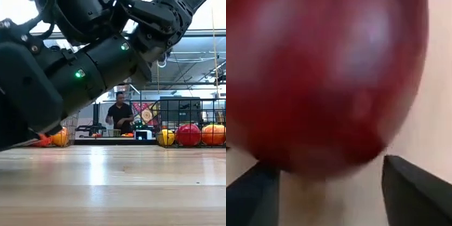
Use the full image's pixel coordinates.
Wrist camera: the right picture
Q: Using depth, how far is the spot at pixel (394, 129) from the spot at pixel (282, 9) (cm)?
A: Around 4 centimeters.
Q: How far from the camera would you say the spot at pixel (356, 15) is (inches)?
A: Around 3 inches.
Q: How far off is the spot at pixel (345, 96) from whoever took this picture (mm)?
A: Around 82 millimeters.
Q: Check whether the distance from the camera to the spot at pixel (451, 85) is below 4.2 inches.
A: No.
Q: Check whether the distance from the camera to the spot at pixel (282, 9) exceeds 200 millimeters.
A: No.
